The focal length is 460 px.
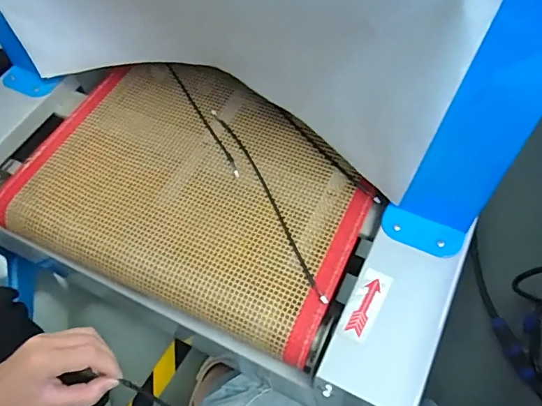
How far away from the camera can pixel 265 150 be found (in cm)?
53.8

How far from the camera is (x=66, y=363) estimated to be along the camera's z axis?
358mm

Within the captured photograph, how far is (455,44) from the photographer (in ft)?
0.987

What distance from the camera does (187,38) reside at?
1.631 ft

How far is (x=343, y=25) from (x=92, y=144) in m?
0.350

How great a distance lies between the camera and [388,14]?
1.036 ft

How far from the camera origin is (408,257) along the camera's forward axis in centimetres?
44.5

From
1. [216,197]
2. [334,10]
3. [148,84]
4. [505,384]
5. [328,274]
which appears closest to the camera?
[334,10]

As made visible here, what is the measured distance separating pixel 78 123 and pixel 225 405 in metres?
0.388

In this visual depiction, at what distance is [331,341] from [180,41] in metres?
0.352

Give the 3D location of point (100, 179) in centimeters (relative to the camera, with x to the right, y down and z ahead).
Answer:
(-20.1, -2.8, 53.9)

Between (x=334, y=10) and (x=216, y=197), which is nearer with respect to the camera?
(x=334, y=10)

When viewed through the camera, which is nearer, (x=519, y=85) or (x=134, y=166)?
(x=519, y=85)

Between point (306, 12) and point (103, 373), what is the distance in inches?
13.20

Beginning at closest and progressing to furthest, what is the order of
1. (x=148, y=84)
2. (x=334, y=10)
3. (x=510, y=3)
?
(x=510, y=3) < (x=334, y=10) < (x=148, y=84)

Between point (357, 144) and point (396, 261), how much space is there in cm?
12.1

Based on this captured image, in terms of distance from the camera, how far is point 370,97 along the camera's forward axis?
0.399 metres

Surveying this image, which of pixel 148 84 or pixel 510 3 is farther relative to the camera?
pixel 148 84

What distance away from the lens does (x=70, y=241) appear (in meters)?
0.505

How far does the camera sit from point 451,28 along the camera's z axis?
0.294m

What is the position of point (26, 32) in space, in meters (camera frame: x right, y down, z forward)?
(-0.291, -0.204, 0.546)

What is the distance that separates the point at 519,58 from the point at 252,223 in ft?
0.959

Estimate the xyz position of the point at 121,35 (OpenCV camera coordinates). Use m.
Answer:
(-0.166, -0.185, 0.505)
